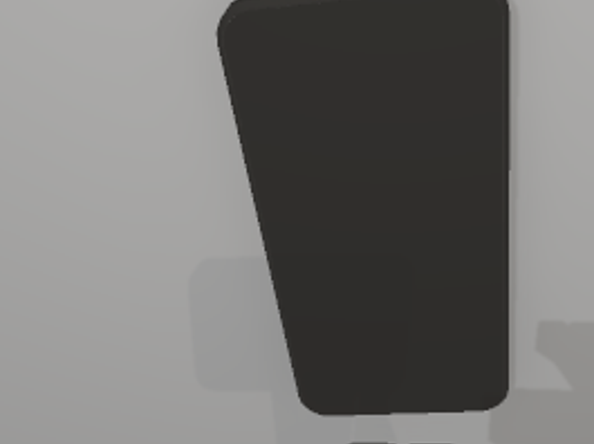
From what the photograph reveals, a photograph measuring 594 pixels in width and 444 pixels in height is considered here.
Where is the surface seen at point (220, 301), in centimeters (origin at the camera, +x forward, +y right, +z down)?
(23.4, -2.4, 2.5)

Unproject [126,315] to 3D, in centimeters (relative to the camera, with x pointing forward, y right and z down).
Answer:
(24.2, -5.6, 3.1)

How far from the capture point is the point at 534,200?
200 millimetres

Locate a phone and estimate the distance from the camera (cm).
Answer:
(382, 185), 19.3 cm

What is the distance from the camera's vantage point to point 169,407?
26.6 cm

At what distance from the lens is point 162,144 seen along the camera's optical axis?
0.204 metres

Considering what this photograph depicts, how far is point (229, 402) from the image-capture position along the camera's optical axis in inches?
10.28

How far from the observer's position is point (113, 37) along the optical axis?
7.38 inches

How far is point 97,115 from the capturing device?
0.659ft

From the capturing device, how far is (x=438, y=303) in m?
0.214

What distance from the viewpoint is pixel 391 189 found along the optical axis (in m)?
0.194
